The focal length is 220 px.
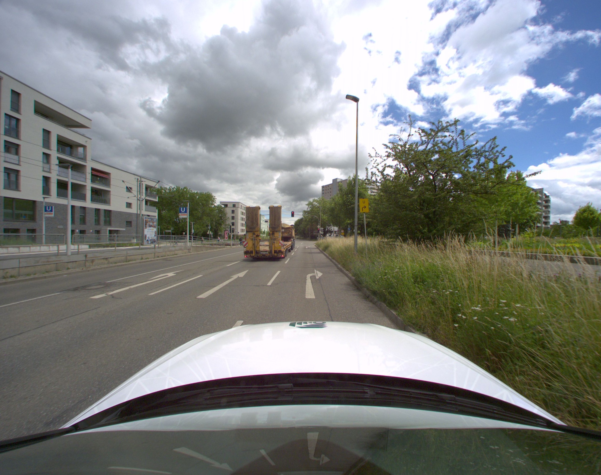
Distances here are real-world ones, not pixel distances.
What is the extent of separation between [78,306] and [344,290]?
6453 millimetres

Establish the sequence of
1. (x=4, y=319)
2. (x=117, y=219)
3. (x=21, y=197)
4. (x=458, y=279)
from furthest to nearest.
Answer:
1. (x=117, y=219)
2. (x=21, y=197)
3. (x=4, y=319)
4. (x=458, y=279)

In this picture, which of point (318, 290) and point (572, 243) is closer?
point (318, 290)

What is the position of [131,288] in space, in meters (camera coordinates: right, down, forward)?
(-5.35, 1.60, 6.94)

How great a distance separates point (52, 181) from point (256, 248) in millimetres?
33556

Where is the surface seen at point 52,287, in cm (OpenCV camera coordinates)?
(-809, 164, 721)

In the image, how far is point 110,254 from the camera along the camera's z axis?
39.4 ft

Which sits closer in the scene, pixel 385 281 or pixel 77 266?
pixel 385 281

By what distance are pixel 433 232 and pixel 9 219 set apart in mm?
40897

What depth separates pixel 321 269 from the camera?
10653 mm

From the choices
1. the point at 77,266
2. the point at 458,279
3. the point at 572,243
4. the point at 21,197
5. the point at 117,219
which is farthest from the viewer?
the point at 117,219

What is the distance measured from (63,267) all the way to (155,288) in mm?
6392

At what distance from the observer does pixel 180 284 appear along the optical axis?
24.6 feet

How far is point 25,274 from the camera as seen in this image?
838 cm

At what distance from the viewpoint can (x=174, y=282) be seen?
7.83m

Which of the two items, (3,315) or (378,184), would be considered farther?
(378,184)

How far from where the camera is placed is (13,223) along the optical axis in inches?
981

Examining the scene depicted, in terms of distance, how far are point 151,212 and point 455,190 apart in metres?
53.8

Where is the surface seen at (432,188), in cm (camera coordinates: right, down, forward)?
(596, -217, 1049)

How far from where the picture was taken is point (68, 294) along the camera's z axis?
6.33m

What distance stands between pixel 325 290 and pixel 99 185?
146 feet

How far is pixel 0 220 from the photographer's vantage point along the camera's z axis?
23.9m

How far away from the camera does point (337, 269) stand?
10.4 m
